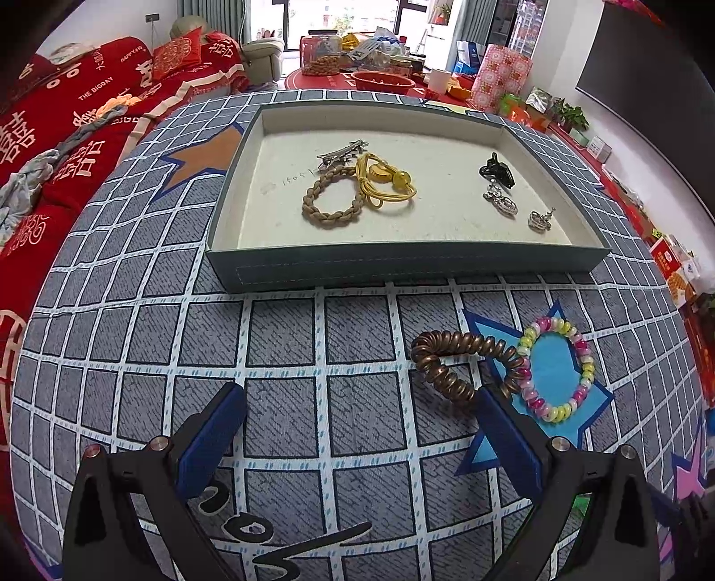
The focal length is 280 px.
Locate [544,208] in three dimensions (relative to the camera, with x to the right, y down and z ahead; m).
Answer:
(0.186, -0.098, 0.221)

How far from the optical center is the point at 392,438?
0.112m

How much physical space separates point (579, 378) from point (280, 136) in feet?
1.069

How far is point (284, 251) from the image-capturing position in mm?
116

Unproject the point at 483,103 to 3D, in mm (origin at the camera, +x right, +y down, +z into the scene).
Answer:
(1078, -1784, 1762)

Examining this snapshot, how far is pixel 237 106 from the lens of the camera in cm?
29.7

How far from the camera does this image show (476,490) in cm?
10.0

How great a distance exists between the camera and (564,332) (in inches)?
5.72

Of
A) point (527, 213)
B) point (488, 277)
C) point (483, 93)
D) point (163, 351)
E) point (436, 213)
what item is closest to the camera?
point (163, 351)

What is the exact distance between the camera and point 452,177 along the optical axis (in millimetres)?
216

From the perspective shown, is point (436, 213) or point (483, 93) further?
point (483, 93)

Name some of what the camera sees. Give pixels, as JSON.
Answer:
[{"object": "brown coil tie", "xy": [460, 362]}]

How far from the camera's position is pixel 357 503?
0.095 metres

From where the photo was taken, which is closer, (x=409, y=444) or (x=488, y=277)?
(x=409, y=444)

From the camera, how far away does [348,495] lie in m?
0.096

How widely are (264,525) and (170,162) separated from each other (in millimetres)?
318

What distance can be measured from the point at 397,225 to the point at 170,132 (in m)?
0.349

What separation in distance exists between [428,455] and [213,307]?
131mm
